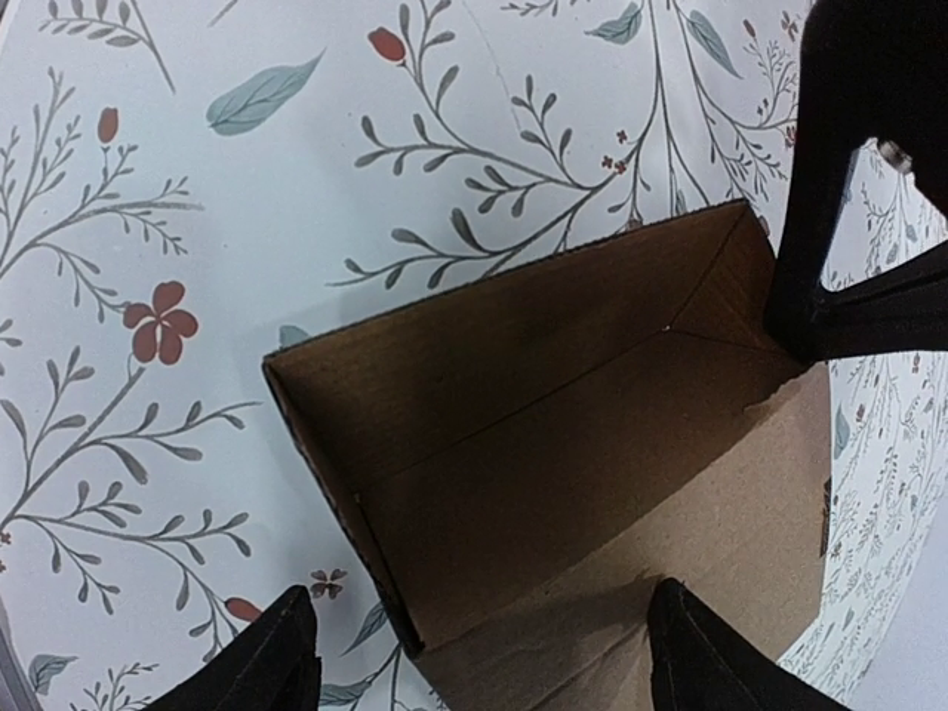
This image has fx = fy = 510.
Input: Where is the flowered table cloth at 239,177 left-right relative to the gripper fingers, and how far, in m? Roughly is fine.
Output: To line the gripper up with the flowered table cloth at 239,177, it needs to move 0.05 metres left.
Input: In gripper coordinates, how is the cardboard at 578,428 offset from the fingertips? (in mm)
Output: The fingertips will meet the cardboard at 578,428 after a gripper-frame move of 23 millimetres right, 22 millimetres up and 36 millimetres forward.
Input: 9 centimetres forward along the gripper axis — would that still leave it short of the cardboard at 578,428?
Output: nope
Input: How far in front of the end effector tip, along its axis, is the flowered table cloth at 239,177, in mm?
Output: The flowered table cloth at 239,177 lies ahead of the gripper tips, along the gripper axis, by 47 millimetres.
